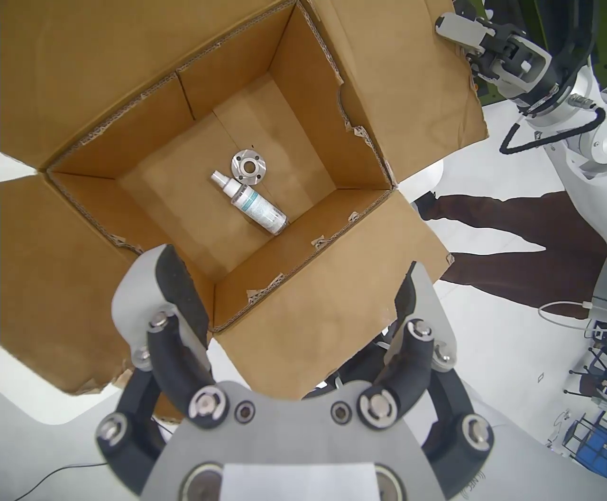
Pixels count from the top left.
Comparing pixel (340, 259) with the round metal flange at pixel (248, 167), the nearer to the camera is pixel (340, 259).
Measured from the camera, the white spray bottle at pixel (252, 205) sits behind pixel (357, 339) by 78 mm.
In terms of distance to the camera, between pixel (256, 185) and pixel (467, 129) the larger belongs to pixel (256, 185).
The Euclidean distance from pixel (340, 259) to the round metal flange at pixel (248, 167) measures 214 mm.
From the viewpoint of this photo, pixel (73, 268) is 184 mm away.
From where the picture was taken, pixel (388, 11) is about 207 mm away.
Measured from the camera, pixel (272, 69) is 330 mm away.
